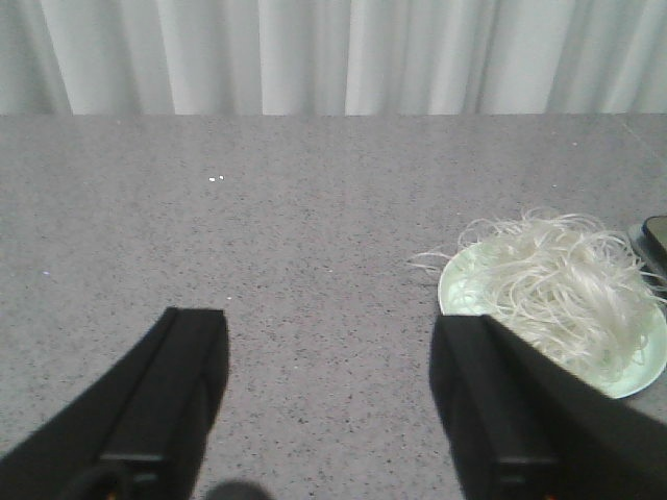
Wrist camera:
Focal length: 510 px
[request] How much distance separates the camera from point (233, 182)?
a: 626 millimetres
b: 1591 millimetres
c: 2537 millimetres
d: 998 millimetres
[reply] a: 626 millimetres
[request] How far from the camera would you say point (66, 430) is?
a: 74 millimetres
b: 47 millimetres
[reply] a: 74 millimetres
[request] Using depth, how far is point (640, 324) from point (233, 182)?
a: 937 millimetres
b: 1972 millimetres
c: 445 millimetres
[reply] c: 445 millimetres
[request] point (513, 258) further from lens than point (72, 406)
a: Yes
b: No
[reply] a: Yes
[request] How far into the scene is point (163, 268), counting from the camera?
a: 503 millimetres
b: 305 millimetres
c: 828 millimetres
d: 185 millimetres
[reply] a: 503 millimetres
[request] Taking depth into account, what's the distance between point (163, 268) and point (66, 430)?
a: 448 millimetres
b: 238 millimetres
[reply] a: 448 millimetres
